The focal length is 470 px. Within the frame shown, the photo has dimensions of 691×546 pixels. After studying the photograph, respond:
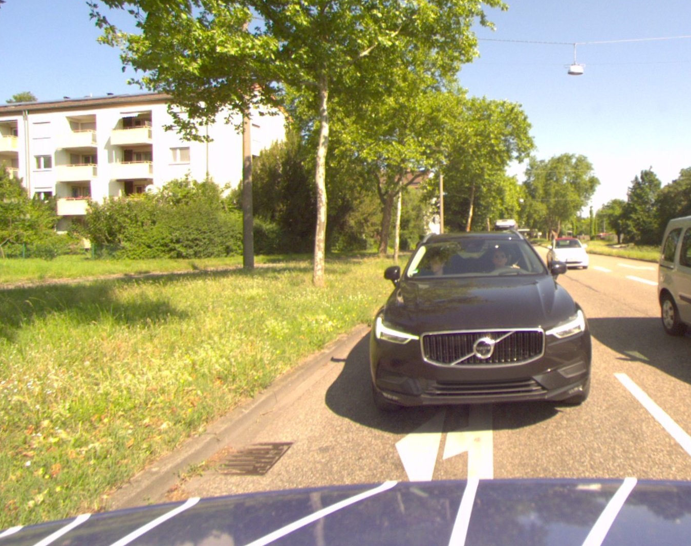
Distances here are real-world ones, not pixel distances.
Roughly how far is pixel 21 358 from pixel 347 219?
39.6 m

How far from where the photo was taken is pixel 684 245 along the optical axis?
547cm

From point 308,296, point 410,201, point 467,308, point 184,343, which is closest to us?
point 467,308

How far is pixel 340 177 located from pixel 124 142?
73.6 feet

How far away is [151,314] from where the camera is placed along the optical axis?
10680 millimetres

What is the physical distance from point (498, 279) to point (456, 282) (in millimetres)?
1092

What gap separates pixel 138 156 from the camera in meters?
45.1

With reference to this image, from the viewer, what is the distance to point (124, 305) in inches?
425

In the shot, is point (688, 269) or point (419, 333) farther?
point (688, 269)

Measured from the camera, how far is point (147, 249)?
2916 cm

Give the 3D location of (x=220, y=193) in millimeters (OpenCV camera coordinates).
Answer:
(-8338, -5914, 37661)

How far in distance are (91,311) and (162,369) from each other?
5960mm

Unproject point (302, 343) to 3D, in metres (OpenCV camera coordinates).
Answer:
(-0.50, 1.01, 7.27)

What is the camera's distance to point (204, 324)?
9.35 meters

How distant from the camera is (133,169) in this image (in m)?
42.2

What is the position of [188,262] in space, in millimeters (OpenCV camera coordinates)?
(-7522, -648, 27381)

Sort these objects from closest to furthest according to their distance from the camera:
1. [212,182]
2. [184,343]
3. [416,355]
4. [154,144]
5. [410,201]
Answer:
[416,355] < [184,343] < [212,182] < [154,144] < [410,201]

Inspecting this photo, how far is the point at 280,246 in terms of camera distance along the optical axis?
37897 mm

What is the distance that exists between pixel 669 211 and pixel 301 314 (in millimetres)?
52672

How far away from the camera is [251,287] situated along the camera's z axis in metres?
15.0

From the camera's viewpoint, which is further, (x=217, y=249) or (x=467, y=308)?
(x=217, y=249)

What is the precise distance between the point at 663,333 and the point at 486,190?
161 feet

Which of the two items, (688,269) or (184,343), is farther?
(184,343)
